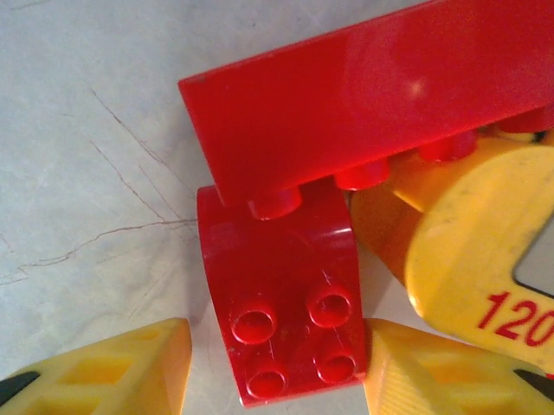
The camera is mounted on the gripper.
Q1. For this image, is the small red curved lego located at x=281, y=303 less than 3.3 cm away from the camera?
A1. nope

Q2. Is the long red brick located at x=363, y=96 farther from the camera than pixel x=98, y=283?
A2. nope

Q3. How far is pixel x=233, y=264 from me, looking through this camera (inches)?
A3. ~2.6 in

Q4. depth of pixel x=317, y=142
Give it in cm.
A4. ~4.9 cm

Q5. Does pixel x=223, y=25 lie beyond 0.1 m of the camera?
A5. nope

